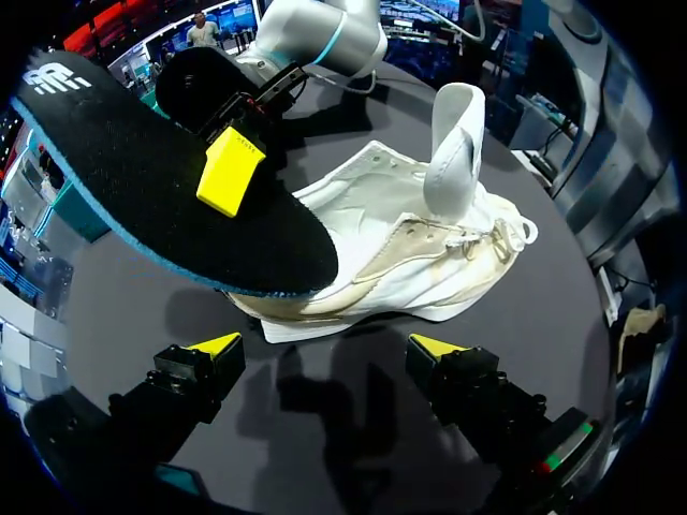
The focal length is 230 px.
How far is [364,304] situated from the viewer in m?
0.133

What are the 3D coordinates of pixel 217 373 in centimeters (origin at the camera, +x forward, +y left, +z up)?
(7.1, 4.6, -4.6)

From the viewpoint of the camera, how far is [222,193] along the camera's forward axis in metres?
0.086

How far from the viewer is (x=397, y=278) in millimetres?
126

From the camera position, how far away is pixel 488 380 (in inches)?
2.18

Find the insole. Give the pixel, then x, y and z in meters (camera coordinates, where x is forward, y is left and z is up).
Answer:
(162, 181), at (0.065, 0.066, 0.029)

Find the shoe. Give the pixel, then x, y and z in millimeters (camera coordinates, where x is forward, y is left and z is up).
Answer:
(408, 252), at (119, -39, 2)

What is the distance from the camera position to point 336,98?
411 mm

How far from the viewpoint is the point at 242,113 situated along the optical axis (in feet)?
0.369

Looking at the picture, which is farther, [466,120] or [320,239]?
[320,239]

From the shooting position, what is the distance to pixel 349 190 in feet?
0.498

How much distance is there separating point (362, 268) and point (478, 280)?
0.360 ft

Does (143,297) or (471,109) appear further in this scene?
(143,297)

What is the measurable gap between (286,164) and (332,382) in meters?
0.279

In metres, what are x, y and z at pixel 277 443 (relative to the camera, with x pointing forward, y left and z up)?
(0.144, 0.052, -0.163)

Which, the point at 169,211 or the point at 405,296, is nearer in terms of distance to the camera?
the point at 169,211

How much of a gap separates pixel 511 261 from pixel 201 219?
9.11 inches

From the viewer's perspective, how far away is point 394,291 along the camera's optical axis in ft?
0.433

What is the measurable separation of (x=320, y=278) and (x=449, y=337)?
0.141 meters
